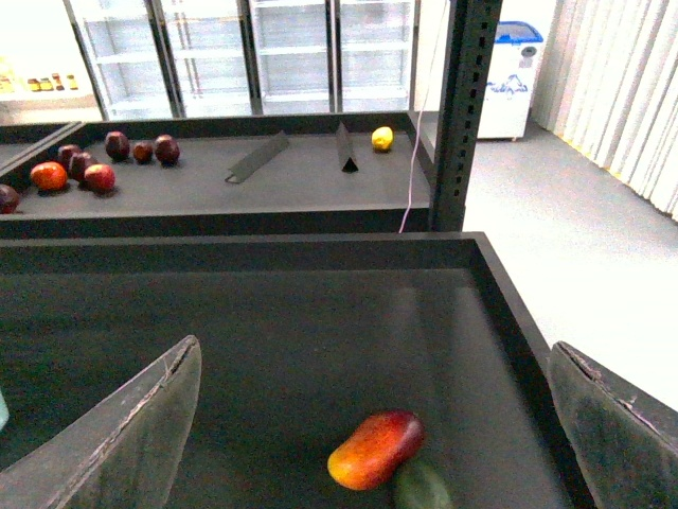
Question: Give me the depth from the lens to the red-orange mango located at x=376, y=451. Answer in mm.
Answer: Looks like 465 mm.

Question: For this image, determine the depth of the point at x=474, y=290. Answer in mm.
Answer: About 777 mm.

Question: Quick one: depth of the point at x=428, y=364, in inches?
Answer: The point at x=428, y=364 sits about 24.8 in away.

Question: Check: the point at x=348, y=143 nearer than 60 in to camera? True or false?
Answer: True.

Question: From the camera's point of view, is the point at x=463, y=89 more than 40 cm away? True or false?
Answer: True.

